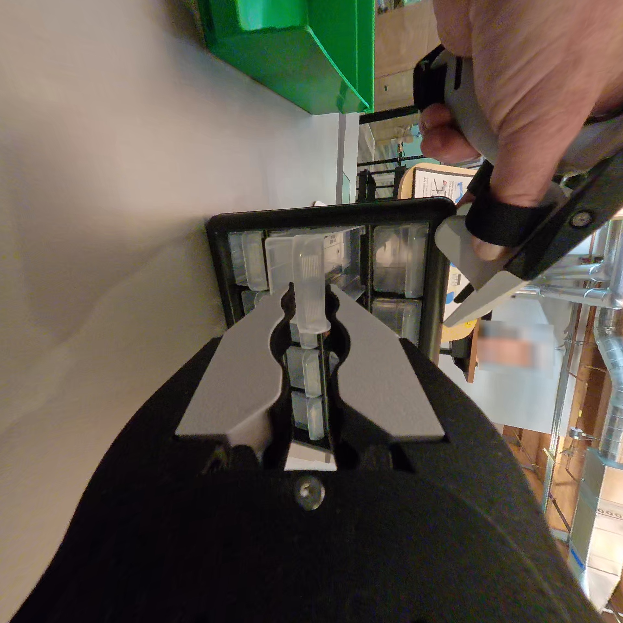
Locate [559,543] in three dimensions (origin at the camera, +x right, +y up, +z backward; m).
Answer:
(3.883, -3.639, -4.092)

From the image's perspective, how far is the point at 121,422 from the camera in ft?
0.640

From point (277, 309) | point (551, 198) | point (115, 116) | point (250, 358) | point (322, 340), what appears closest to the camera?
point (250, 358)

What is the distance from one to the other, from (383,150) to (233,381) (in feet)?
16.888

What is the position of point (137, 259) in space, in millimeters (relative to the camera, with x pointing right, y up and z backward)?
(-131, 39, -197)

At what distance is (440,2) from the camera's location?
117mm

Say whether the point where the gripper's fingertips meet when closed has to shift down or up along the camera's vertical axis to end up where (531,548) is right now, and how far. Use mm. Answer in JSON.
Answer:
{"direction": "down", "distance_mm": 57}

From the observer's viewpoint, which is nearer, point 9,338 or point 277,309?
point 277,309

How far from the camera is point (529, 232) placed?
137 millimetres

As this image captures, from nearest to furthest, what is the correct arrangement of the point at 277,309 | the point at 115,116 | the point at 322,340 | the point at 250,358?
1. the point at 250,358
2. the point at 277,309
3. the point at 115,116
4. the point at 322,340

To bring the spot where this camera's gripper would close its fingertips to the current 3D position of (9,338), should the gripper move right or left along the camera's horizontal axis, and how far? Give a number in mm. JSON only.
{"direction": "left", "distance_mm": 160}

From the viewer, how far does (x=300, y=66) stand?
26.3 cm

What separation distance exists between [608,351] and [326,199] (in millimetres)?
3776

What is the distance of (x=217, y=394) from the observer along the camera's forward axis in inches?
2.87

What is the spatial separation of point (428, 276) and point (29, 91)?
10.10 inches

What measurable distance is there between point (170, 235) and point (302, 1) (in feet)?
1.465

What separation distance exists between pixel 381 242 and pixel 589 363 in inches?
185.23

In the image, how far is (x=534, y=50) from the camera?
0.317 ft

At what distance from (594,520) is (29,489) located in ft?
14.262

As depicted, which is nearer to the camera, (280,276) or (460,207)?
(280,276)

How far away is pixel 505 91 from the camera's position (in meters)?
0.109

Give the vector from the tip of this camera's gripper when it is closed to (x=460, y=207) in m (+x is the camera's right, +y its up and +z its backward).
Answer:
(0.110, 0.062, -0.042)

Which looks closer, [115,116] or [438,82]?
[438,82]

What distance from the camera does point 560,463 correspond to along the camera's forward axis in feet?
12.900

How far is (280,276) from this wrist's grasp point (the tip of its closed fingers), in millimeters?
30

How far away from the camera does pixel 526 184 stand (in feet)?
0.400

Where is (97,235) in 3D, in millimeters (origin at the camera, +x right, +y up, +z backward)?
(-140, 50, -171)
